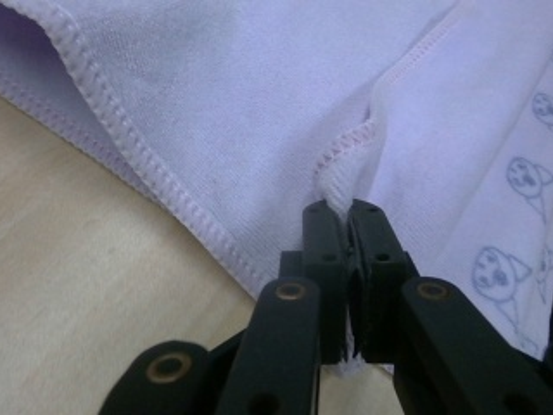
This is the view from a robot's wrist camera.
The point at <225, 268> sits 12.9 centimetres from the camera.
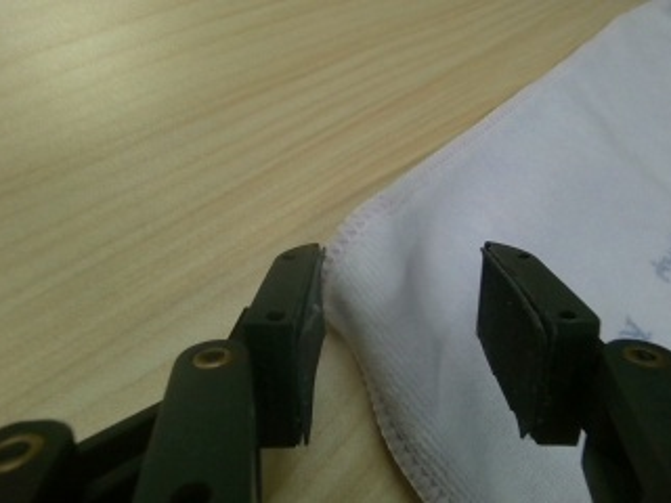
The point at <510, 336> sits 8.3 centimetres from the camera.
